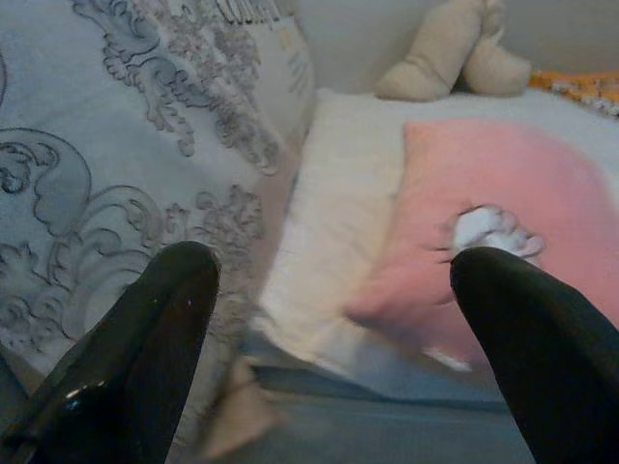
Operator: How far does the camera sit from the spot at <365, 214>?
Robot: It's roughly 60.8 cm from the lens.
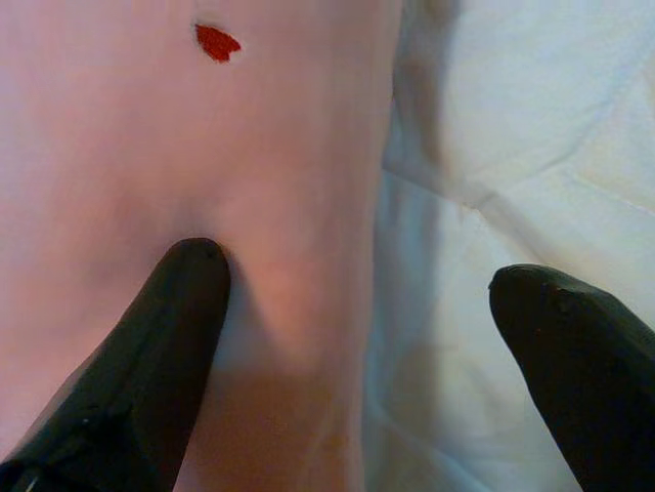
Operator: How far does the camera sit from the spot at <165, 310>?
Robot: It's roughly 7.1 cm from the lens.
